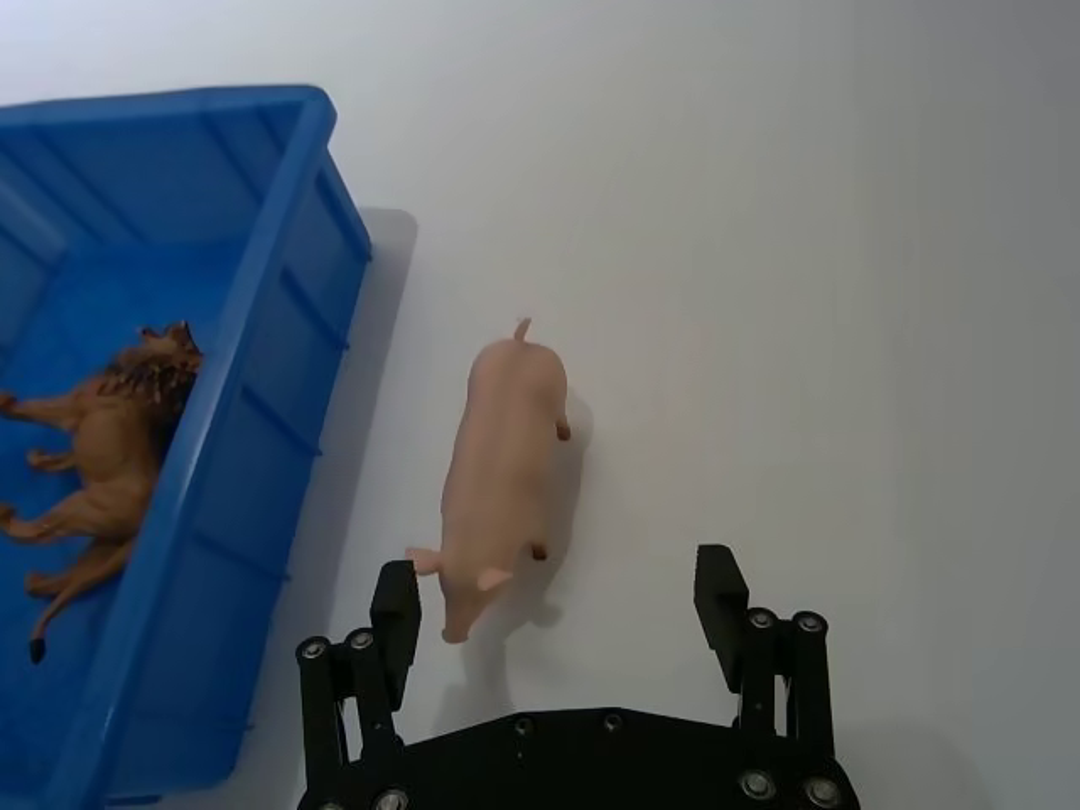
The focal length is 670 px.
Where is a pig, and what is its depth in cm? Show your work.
Position in the image: (502, 475)
Endpoints: (445, 639), (549, 349)
Size in pixels = √((549 - 445)² + (639 - 349)²) = 308 px
Physical size ≈ 9.1 cm
Depth = focal length × physical size / size in pixels = 670 × 9.1 / 308 = 19.8 cm
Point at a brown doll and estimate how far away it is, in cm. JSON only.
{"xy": [102, 453], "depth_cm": 22.7}
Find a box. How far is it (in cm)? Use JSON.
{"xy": [272, 361], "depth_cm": 21.8}
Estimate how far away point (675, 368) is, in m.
0.25
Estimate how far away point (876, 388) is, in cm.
23.5
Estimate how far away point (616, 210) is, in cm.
29.3
